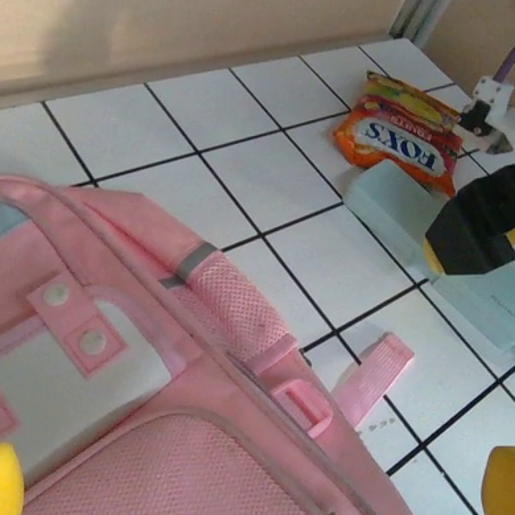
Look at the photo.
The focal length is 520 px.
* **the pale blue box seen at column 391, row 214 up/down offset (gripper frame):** down: 7.8 cm
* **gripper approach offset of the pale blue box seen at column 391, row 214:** 36.7 cm
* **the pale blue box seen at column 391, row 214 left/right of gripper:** right
